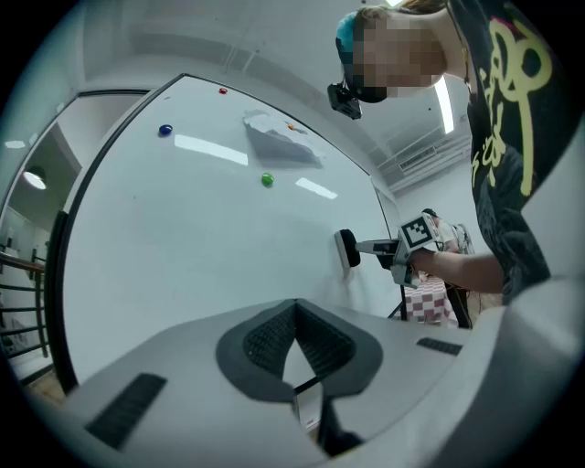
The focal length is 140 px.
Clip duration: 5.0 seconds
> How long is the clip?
5.0 seconds
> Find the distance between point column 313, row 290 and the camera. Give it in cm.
The depth is 29.2 cm.
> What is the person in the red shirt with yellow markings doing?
The shirt is actually black with yellow markings, and the person is holding a gripper tool up to the whiteboard.
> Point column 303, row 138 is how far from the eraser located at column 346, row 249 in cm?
About 45.5 cm.
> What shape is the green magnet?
It is round.
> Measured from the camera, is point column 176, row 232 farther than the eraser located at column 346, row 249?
nope
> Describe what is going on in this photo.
A person wearing a head-mounted device stands at a large whiteboard, using a hand-held gripper to hold an eraser near its surface. A few colourful magnets and a piece of paper are on the board. Another person is in the background, and the jaws of a gripper show at the bottom of the view.
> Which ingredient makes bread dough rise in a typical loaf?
Yeast
